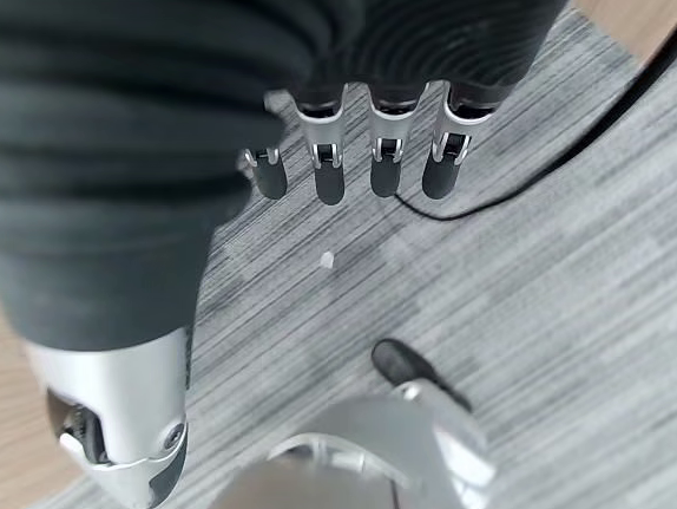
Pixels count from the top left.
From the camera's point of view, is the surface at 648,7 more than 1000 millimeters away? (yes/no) no
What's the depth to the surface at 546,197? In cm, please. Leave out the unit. 61
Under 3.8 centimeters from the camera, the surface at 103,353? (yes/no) no
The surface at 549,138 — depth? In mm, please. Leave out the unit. 615
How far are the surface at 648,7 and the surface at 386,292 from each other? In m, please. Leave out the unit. 0.48
